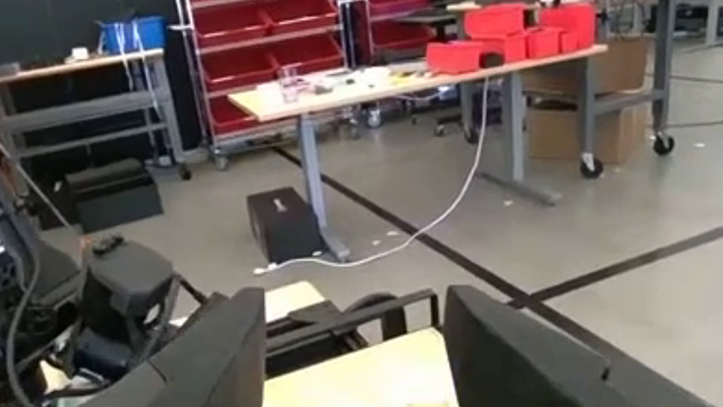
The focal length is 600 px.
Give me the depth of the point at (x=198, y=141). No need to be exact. about 457 cm
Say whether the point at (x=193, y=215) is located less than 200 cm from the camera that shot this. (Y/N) N
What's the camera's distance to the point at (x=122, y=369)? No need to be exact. about 50 cm
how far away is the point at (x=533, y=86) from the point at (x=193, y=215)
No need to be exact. about 221 cm
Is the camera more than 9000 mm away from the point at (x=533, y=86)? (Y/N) N
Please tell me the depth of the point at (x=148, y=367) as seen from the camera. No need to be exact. about 7 cm
